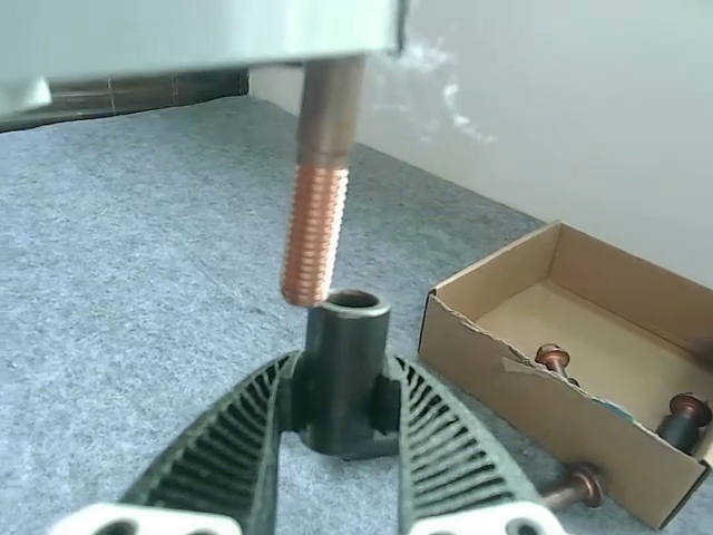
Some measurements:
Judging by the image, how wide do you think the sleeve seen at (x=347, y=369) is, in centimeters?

2.1 cm

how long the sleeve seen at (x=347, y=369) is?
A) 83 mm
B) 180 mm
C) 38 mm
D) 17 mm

C) 38 mm

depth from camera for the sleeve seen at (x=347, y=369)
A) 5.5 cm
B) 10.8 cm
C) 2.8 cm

B) 10.8 cm

